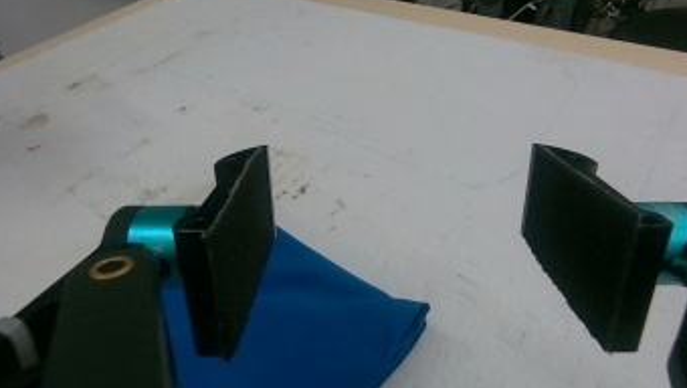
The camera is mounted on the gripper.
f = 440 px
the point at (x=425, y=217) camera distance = 277 mm
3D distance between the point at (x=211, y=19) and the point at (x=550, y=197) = 576 mm
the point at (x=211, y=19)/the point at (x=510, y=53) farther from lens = the point at (x=211, y=19)
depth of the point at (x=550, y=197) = 94 mm
